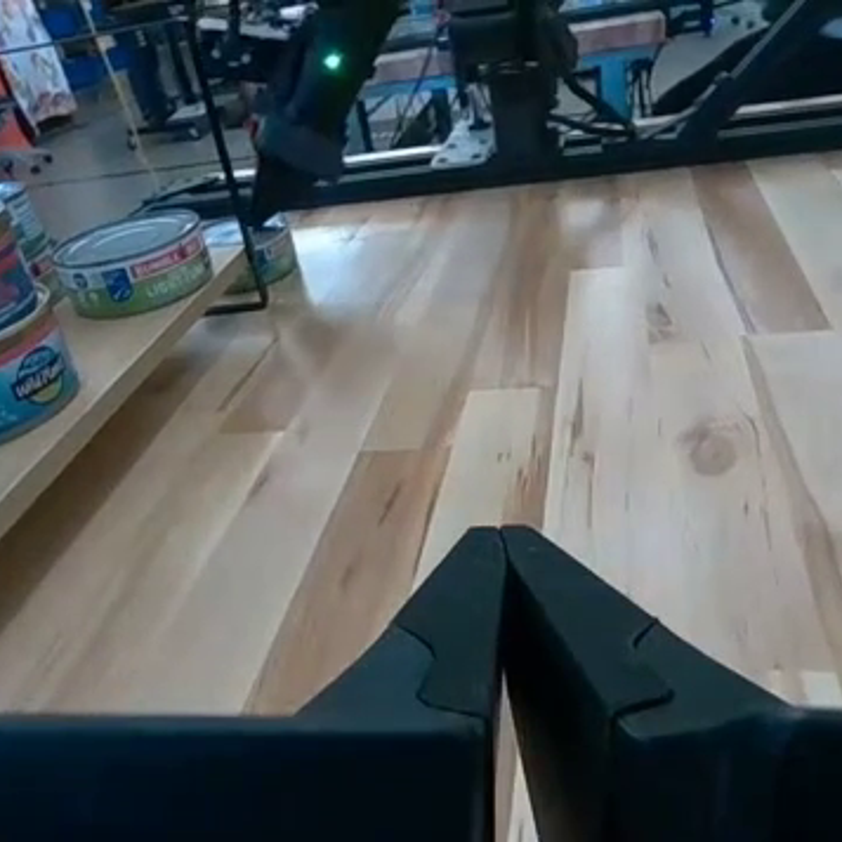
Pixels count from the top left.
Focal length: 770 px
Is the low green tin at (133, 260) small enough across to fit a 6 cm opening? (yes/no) No.
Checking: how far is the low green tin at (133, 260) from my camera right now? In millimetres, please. 412 mm.
